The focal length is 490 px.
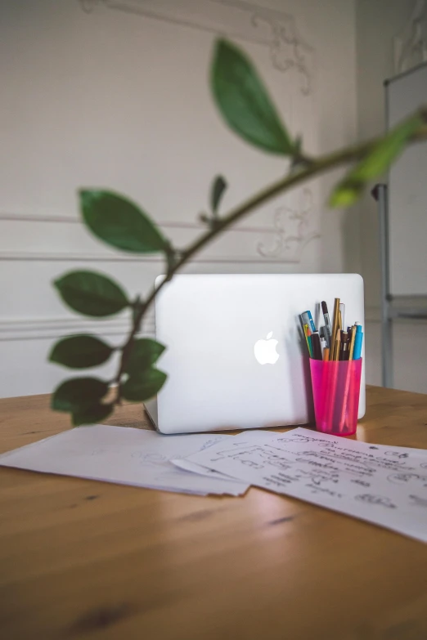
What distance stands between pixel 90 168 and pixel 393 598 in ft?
7.23

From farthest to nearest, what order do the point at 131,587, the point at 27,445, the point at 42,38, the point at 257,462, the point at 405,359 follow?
the point at 405,359, the point at 42,38, the point at 27,445, the point at 257,462, the point at 131,587

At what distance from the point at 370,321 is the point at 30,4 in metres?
2.28

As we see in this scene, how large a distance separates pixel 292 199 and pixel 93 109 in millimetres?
1130

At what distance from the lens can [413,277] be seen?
7.57 ft

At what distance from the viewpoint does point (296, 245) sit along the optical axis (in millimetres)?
2758

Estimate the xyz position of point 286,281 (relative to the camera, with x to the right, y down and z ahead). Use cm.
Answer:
(11, -6, 76)

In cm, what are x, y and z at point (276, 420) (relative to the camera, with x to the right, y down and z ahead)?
(10, 16, 75)

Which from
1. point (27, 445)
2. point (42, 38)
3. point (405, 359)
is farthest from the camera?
point (405, 359)

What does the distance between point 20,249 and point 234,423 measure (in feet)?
5.46

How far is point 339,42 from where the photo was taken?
2854 millimetres

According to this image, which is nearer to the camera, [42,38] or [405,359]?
[42,38]

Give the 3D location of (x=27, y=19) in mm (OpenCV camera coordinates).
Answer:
(-791, -1280, 2080)

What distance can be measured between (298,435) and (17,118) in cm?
196

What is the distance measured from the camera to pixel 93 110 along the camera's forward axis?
221cm

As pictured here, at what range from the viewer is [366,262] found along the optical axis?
9.37 feet

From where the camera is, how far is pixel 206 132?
2488 mm

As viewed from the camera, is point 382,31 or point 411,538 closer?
point 411,538

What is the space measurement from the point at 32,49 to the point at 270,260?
1.49 meters

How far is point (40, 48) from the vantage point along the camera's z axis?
2.10 meters

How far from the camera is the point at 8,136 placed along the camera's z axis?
2.05 meters

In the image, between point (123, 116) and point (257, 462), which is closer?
point (257, 462)

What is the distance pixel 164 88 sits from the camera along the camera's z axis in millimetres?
2363
